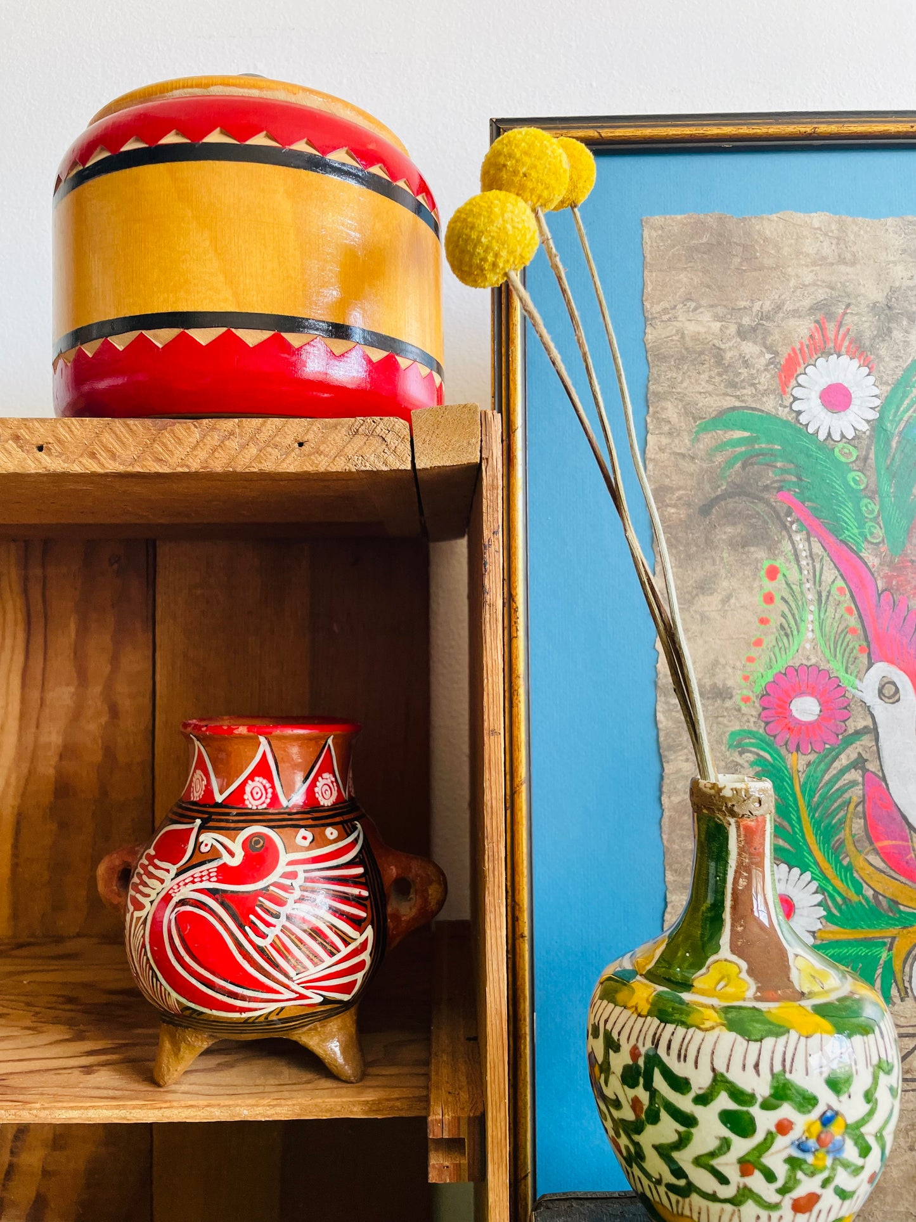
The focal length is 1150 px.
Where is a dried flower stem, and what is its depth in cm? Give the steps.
Location: (649, 494)
Edges: (575, 210), (712, 777)
Apparent size = sqrt((712 - 575)^2 + (777 - 210)^2) = 583 px
Real size ≈ 24.4 cm
Distance from the camera = focal length * real size / apparent size = 1150 * 24.4 / 583 = 48.1 cm
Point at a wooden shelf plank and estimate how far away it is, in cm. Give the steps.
Location: (456, 1063)
Edges: (453, 921), (456, 1181)
Apparent size = sqrt((456 - 453)^2 + (1181 - 921)^2) = 260 px
Real size ≈ 11.5 cm
Distance from the camera = focal length * real size / apparent size = 1150 * 11.5 / 260 = 50.9 cm
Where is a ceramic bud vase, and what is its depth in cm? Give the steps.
Location: (266, 893)
Edges: (241, 1037), (296, 721)
Apparent size = sqrt((296 - 241)^2 + (1037 - 721)^2) = 321 px
Real size ≈ 14.5 cm
Distance from the camera = focal length * real size / apparent size = 1150 * 14.5 / 321 = 51.9 cm
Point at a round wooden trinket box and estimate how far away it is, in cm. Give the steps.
Location: (245, 259)
Edges: (54, 237), (438, 281)
Apparent size = sqrt((438 - 54)^2 + (281 - 237)^2) = 387 px
Real size ≈ 16.9 cm
Distance from the camera = focal length * real size / apparent size = 1150 * 16.9 / 387 = 50.2 cm
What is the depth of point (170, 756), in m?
0.715
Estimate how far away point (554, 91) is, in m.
0.744
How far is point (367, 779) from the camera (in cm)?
71.0
